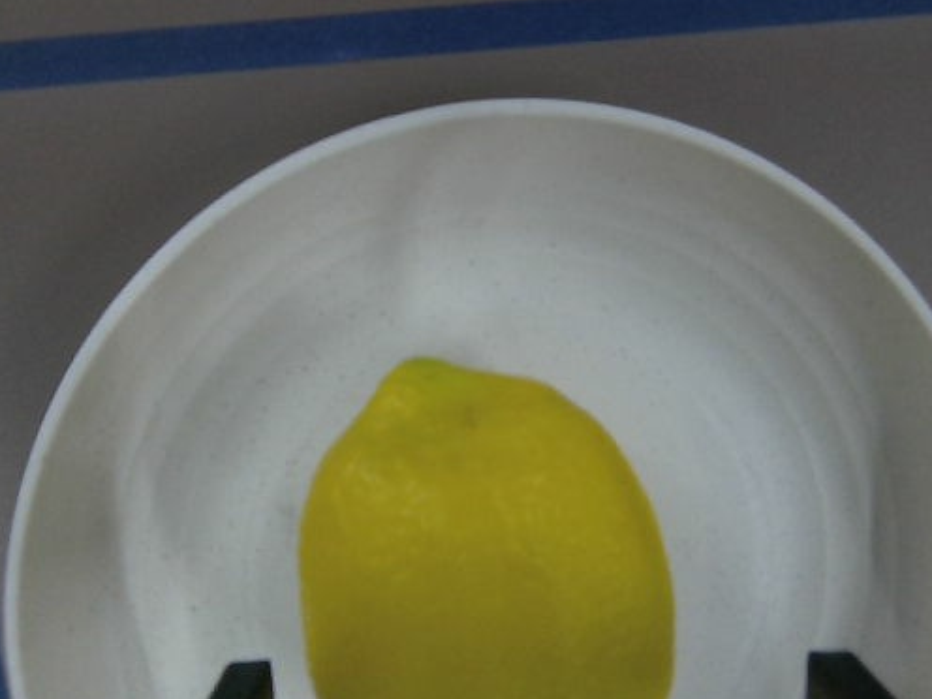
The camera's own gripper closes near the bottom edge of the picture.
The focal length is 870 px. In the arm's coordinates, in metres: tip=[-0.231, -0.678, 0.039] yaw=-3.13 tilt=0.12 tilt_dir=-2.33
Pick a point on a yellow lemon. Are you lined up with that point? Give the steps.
Yellow lemon: at (489, 613)
Going straight down, the gripper lands at: (534, 675)
Error right in the picture ≈ -0.011 m
Error up in the picture ≈ 0.020 m
Picture right, in the arm's axes = (cos(yaw), sin(yaw)) = (cos(-3.13), sin(-3.13)) = (-1.000, -0.012)
Picture up, in the arm's axes = (-sin(yaw), cos(yaw)) = (0.012, -1.000)
Move = error right × picture right + error up × picture up = -0.011 × (-1.000, -0.012) + 0.020 × (0.012, -1.000) = (0.011, -0.020) m
New position = tip + move = (-0.231, -0.678) + (0.011, -0.020) = (-0.220, -0.698) m
Length of the move = √(0.011² + (-0.020)²) = 0.023 m
Lined up (within 0.02 m)? 0.023 ≥ 0.02, so no
